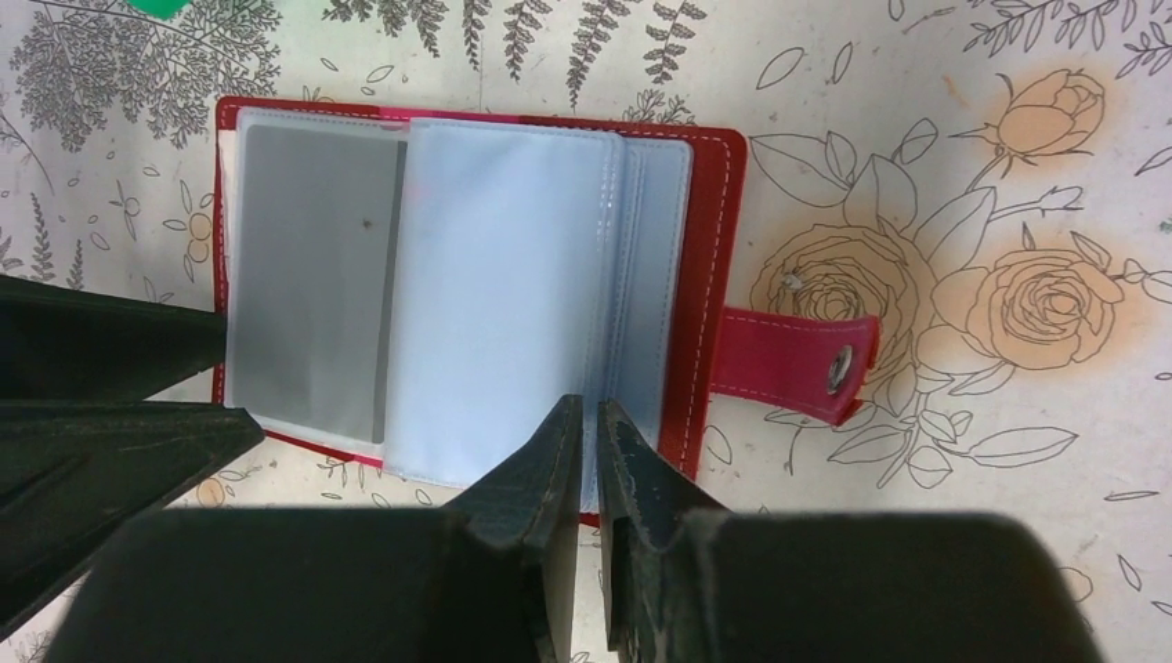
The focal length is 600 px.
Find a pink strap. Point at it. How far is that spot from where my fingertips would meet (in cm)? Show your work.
Where the fingertips would meet: at (588, 412), depth ≈ 14.9 cm
Pink strap: at (795, 362), depth ≈ 13.9 cm
Ahead = object depth - fingertip depth = 13.9 - 14.9 = -1.0 cm
Right of the fingertips ≈ 4.8 cm
Down from the fingertips ≈ -1.3 cm
Straight-line distance = √(ahead² + right² + down²) = √((-1.0)² + 4.8² + (-1.3)²) = 5.1 cm
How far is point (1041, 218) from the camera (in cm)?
12.5
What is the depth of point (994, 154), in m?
0.13
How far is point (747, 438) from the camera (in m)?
0.15
